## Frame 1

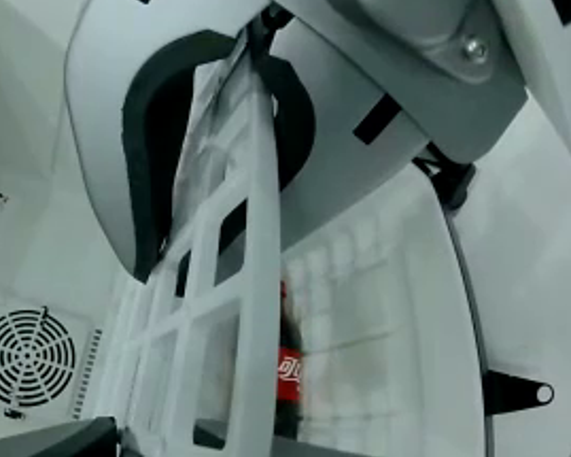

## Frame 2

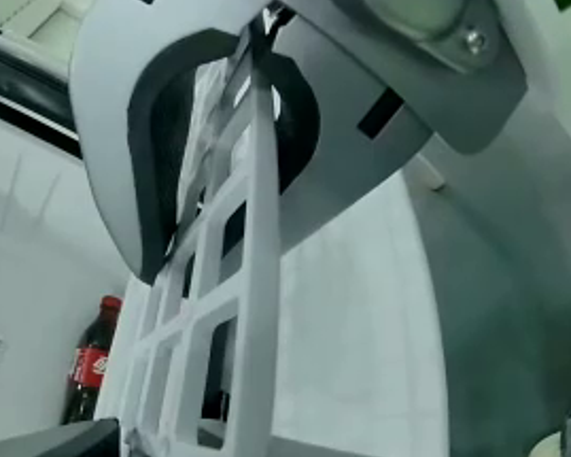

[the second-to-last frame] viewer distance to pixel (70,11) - 15.2 cm
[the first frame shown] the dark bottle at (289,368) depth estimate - 28.1 cm
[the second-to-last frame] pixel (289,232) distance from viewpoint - 10.8 cm
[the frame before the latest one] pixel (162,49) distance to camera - 7.3 cm
